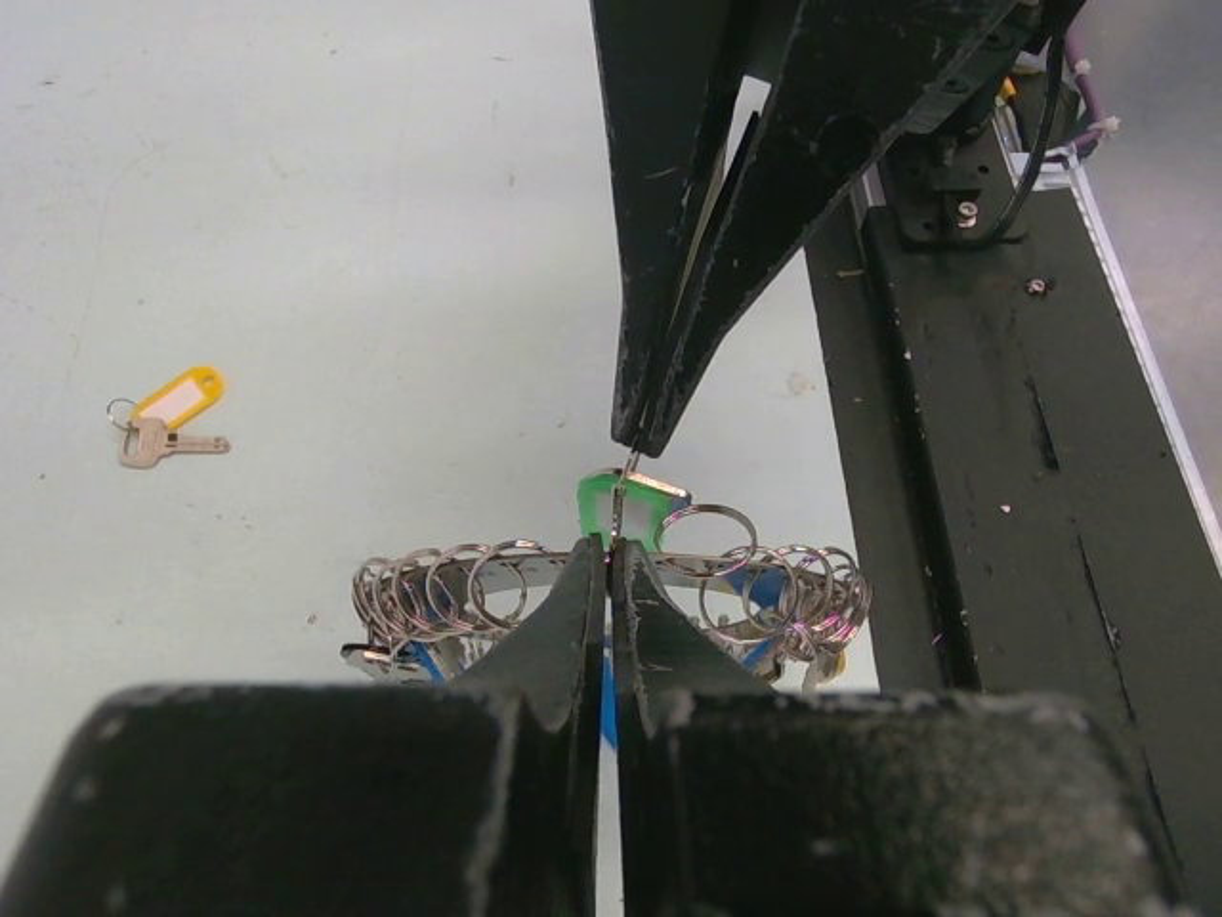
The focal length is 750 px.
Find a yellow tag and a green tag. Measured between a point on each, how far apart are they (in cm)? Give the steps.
Yellow tag: pixel (197, 390), depth ≈ 37.9 cm
Green tag: pixel (652, 501), depth ≈ 17.5 cm
Gap across the image ≈ 22.8 cm
Depth gap = 37.9 - 17.5 = 20.4 cm
Distance = sqrt(gap across the image^2 + depth gap^2) = sqrt(22.8^2 + 20.4^2) = 30.6 cm
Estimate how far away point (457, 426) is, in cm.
37.2
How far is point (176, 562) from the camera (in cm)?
34.5
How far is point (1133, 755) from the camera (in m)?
0.31
